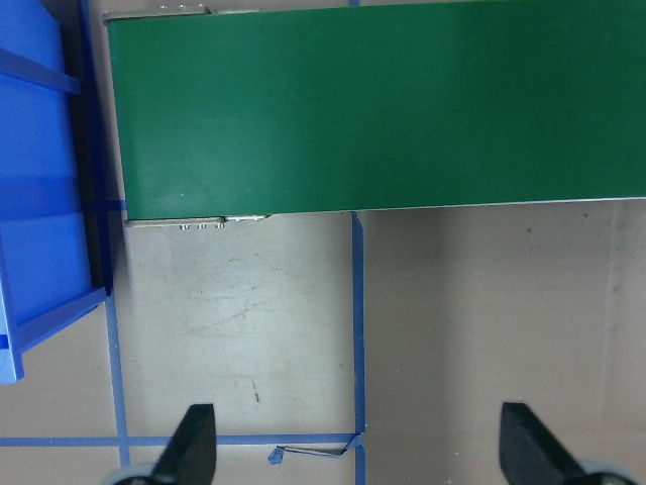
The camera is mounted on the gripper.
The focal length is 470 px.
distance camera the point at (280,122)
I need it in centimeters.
~36.1 centimeters
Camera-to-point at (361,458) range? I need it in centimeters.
~47.4 centimeters
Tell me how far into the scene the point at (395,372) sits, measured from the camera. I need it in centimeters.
~46.1 centimeters
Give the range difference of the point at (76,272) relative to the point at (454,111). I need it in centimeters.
~6.0 centimeters
